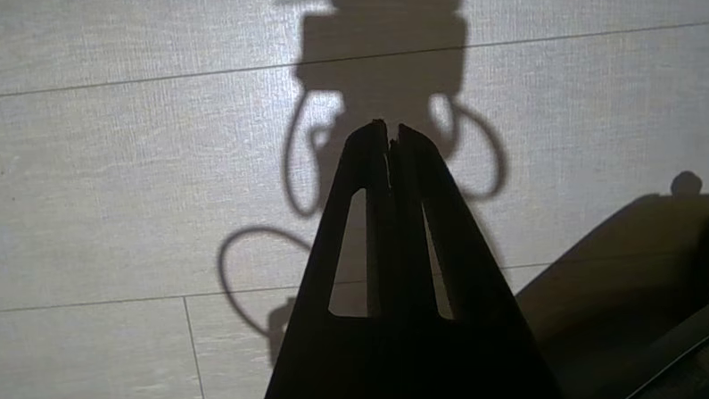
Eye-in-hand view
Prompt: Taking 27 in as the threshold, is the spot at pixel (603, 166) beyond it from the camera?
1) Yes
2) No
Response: 2

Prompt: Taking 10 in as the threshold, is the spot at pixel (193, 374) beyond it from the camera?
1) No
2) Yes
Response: 2

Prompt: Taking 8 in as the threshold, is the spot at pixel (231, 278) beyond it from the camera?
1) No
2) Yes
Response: 2

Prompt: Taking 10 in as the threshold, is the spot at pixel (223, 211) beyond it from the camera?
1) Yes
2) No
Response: 1

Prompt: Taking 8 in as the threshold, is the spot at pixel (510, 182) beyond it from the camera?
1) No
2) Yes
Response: 2

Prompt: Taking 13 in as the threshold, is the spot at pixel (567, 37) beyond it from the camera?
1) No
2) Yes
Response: 2

